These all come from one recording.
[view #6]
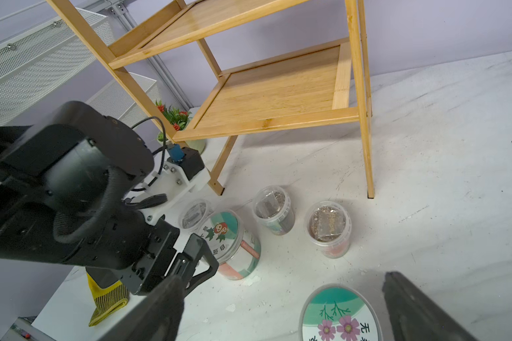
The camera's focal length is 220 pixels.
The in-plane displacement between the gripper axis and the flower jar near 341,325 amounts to 0.06 metres to the right and 0.16 metres down.
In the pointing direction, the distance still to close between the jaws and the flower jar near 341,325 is 0.07 metres.
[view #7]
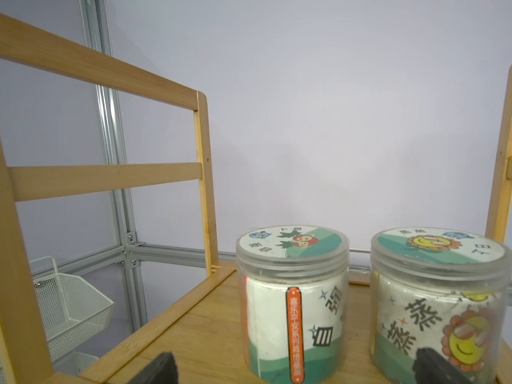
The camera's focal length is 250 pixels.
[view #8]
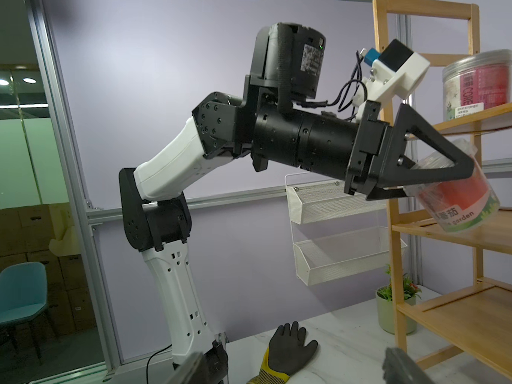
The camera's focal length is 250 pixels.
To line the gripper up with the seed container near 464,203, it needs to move 0.16 metres to the right.
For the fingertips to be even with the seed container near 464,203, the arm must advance 0.16 metres.
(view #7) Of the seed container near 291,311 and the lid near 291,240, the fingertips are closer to the seed container.
